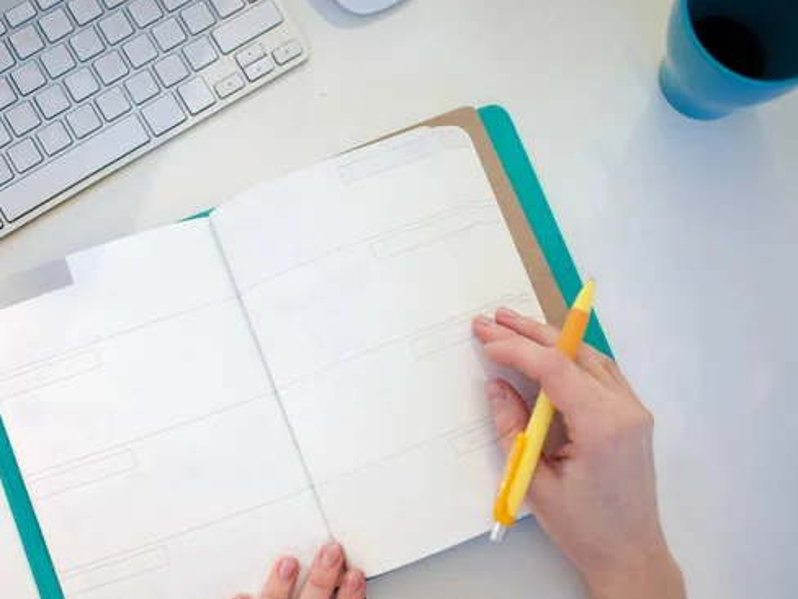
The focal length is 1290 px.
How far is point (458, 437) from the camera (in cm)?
67.6
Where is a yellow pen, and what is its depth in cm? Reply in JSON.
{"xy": [537, 424], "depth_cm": 65.4}
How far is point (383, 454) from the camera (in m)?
0.676
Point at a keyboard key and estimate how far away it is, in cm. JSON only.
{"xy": [71, 167], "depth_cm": 71.1}
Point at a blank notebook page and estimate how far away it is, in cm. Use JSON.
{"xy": [383, 334], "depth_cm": 68.5}
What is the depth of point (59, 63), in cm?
71.5
